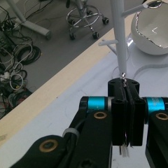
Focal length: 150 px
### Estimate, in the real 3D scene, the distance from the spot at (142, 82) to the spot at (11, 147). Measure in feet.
1.1

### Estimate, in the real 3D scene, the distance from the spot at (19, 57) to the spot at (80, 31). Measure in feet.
2.0

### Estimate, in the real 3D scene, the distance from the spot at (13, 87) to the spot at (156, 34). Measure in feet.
4.0

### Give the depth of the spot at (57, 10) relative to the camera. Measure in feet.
5.9

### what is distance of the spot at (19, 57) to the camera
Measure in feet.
5.0

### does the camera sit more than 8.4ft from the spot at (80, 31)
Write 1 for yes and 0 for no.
0

